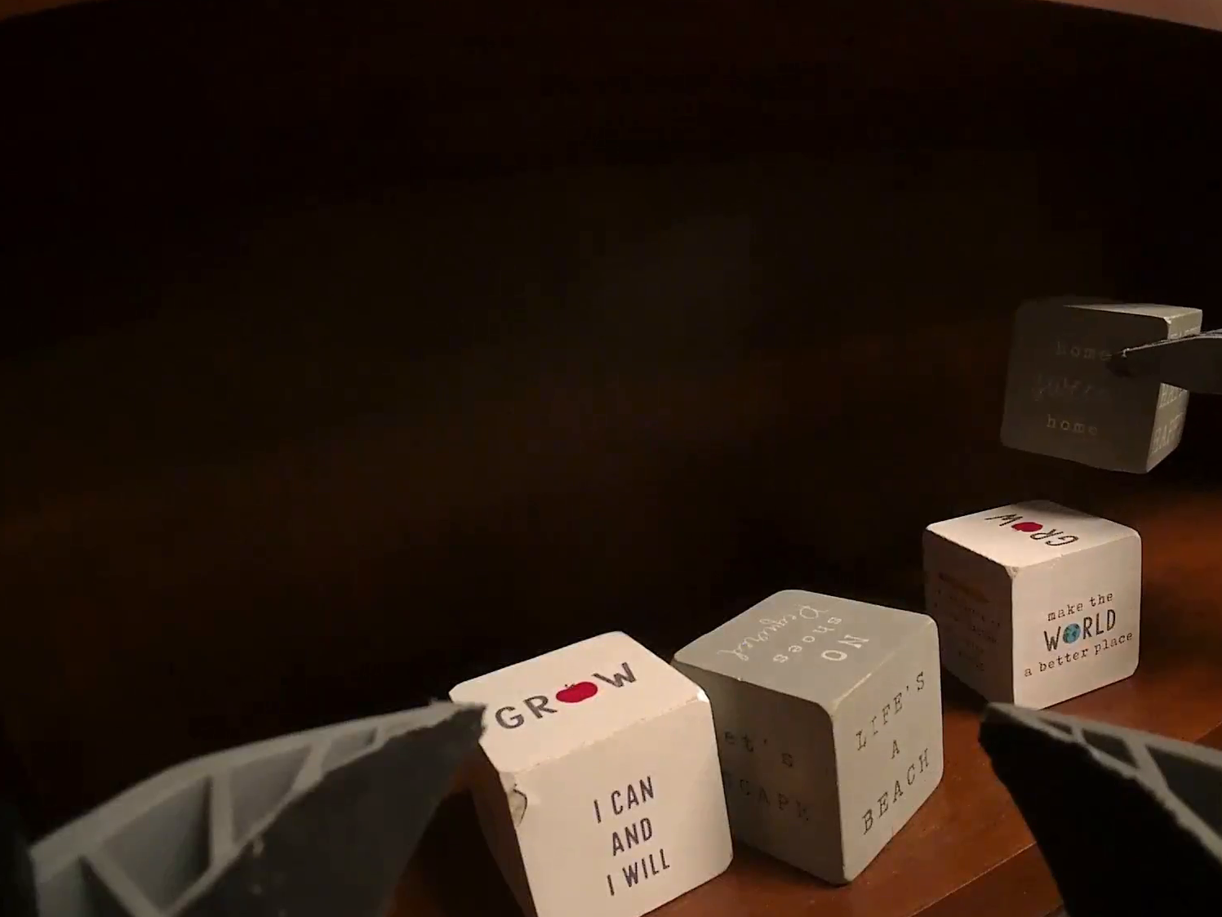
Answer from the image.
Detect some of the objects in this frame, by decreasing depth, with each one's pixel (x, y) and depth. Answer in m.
- white cube block: [1033, 603], 0.348 m
- white cube block: [828, 716], 0.257 m

